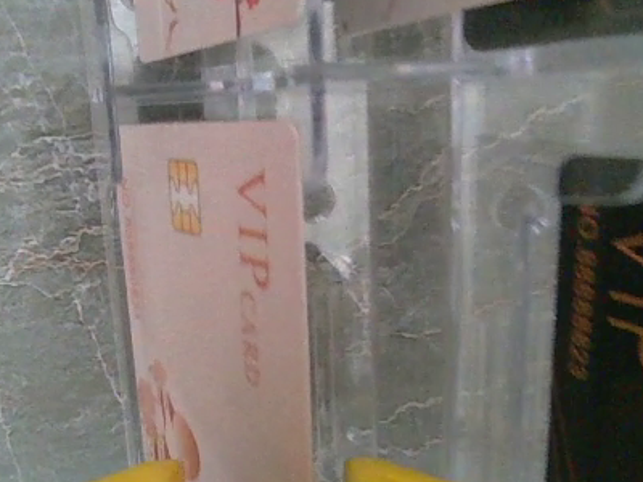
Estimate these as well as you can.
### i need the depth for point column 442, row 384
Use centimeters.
Its depth is about 14.2 cm.

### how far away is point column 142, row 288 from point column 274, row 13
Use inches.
Somewhere around 2.3 in.

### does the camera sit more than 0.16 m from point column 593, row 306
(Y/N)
N

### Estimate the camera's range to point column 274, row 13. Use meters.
Close to 0.070 m.

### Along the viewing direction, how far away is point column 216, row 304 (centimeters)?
Roughly 8.9 cm from the viewpoint.

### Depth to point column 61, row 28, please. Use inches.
Somewhere near 4.3 in.

